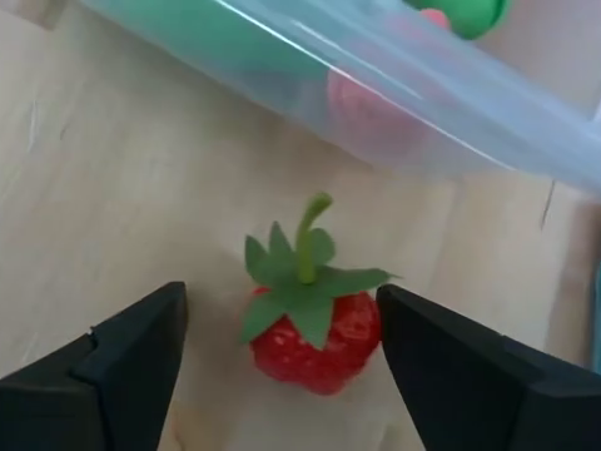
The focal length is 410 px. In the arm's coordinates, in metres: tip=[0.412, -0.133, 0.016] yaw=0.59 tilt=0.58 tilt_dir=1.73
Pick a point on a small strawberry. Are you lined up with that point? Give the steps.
Small strawberry: pixel (312, 325)
Going straight down, the gripper lands at: (282, 300)
Gap right in the picture ≈ 0.002 m
Gap up in the picture ≈ -0.006 m
Picture right, in the arm's axes = (cos(yaw), sin(yaw)) = (cos(0.59), sin(0.59)) = (0.831, 0.556)
Picture up, in the arm's axes = (-sin(yaw), cos(yaw)) = (-0.556, 0.831)
Move = gap right · picture right + gap up · picture up = 0.002 · (0.831, 0.556) + (-0.006) · (-0.556, 0.831) = (0.005, -0.004) m
Goal = tip + move = (0.412, -0.133) + (0.005, -0.004) = (0.417, -0.137) m
Length of the move = √(0.005² + (-0.004)²) = 0.006 m
Lined up (within 0.02 m)? 0.006 < 0.02, so yes
